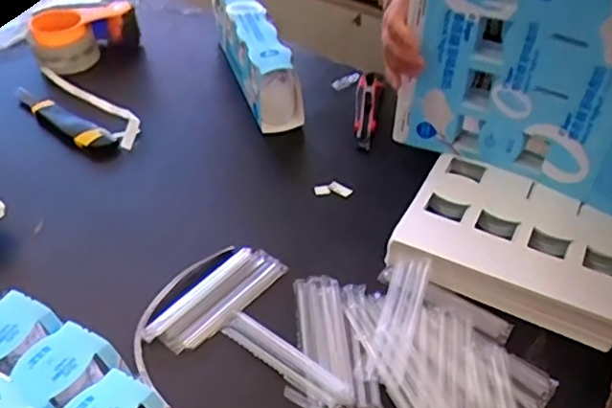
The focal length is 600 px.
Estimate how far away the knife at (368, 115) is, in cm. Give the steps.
Opposite edges: (375, 73), (359, 149)
Actual span parallel to the image plane ≈ 11.5 cm
Span in the image = √((375 - 359)² + (149 - 73)²) = 78 px
Depth = focal length · actual span / span in the image = 600 · 11.5 / 78 = 88.5 cm
